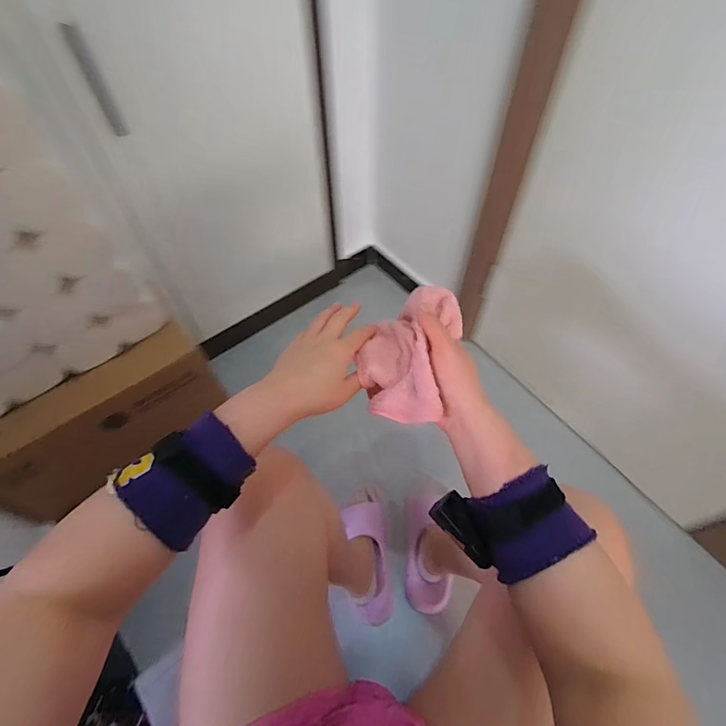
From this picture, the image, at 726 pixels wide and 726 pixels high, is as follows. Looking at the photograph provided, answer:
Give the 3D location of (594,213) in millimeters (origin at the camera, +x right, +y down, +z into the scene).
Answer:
(470, -303, 843)

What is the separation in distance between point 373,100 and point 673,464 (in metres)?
1.024

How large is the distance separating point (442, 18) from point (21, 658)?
1.138 meters

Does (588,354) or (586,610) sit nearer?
(586,610)

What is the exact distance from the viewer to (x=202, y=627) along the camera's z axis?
463mm

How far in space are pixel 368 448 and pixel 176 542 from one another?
0.722 meters

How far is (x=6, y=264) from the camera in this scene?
56.0 centimetres

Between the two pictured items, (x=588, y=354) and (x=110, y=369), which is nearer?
(x=110, y=369)

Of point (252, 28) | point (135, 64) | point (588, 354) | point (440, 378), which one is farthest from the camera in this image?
point (588, 354)

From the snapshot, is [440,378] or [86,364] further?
[86,364]

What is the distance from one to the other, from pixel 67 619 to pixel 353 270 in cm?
116.4

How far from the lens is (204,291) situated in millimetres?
1031

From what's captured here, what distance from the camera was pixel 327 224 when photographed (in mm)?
1114

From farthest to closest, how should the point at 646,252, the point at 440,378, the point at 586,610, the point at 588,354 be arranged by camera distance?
the point at 588,354, the point at 646,252, the point at 440,378, the point at 586,610

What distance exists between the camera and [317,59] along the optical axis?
803mm

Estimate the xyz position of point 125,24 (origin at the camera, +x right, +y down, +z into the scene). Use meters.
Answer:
(-0.345, -0.491, 0.602)

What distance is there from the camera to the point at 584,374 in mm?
986

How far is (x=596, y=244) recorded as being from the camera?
871mm

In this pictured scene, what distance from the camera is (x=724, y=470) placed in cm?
79.6

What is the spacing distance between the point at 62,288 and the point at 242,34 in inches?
20.85

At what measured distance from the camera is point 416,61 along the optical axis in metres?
0.901

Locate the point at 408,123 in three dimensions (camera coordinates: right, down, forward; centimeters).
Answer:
(10.9, -57.0, 98.5)

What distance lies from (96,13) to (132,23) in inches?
2.20
